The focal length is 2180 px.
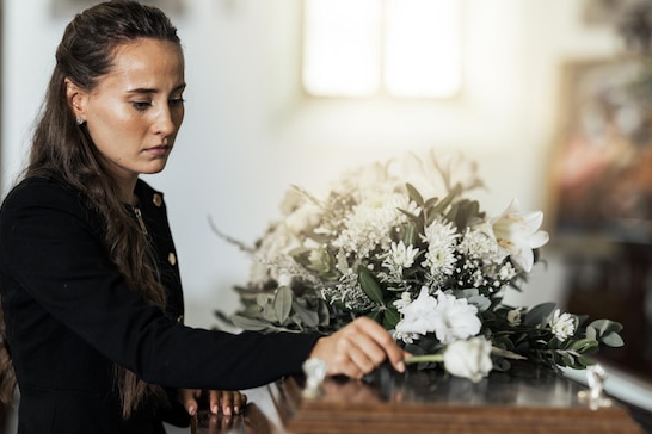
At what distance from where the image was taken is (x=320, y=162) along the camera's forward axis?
1385 centimetres

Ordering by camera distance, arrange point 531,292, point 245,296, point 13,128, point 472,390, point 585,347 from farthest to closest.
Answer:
point 531,292 → point 13,128 → point 245,296 → point 585,347 → point 472,390

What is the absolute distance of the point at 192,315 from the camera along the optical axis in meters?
12.9

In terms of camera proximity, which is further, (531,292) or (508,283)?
(531,292)

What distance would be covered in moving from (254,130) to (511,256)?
9204 millimetres

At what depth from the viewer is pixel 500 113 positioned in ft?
47.4

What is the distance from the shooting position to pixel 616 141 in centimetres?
1604

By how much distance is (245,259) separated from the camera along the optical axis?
1333 centimetres

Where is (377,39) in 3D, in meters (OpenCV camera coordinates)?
(0.34, -1.16, 14.23)

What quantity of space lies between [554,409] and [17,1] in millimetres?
9985

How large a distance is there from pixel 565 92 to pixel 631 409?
322 inches

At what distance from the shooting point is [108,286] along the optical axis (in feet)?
11.9

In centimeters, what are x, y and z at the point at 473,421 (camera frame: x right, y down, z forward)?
(20, 28, 296)

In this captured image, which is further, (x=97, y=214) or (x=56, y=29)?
(x=56, y=29)

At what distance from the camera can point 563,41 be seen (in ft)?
49.5

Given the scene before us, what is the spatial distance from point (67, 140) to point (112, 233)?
0.87 feet

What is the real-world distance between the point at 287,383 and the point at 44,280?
1.60 ft

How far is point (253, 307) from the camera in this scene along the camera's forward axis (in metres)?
4.86

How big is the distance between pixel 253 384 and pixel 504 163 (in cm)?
1109

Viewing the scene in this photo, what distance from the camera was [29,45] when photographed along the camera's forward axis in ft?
41.3

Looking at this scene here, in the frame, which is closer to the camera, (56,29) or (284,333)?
(284,333)

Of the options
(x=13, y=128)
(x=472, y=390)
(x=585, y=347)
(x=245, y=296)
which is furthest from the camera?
(x=13, y=128)

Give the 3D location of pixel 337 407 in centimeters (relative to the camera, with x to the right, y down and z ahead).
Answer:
(2, 26, 296)
